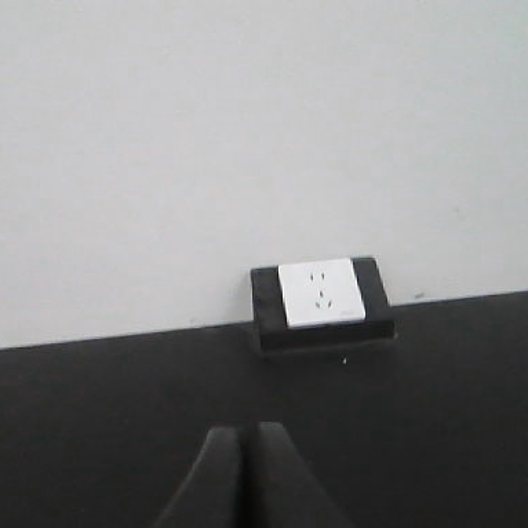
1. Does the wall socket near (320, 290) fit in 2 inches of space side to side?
no
